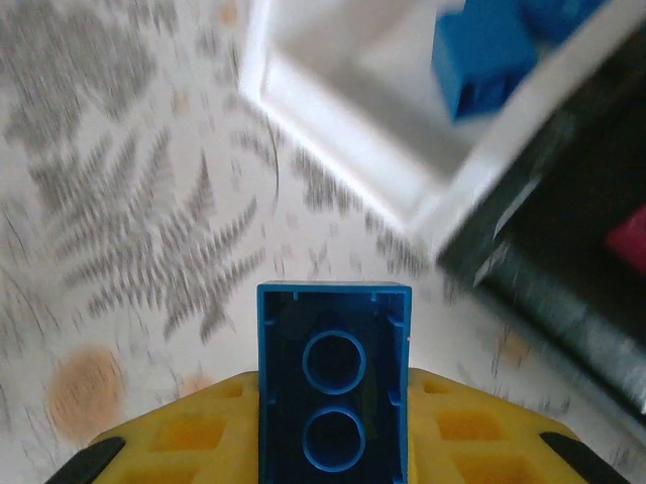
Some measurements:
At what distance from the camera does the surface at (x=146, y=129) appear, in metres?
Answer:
0.226 m
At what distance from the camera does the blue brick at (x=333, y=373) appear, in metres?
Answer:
0.087 m
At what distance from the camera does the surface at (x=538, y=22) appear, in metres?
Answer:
0.184 m
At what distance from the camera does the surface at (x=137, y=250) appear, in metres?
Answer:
0.203 m
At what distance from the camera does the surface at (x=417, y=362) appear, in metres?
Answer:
0.163 m
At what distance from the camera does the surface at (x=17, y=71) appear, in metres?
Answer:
0.261 m
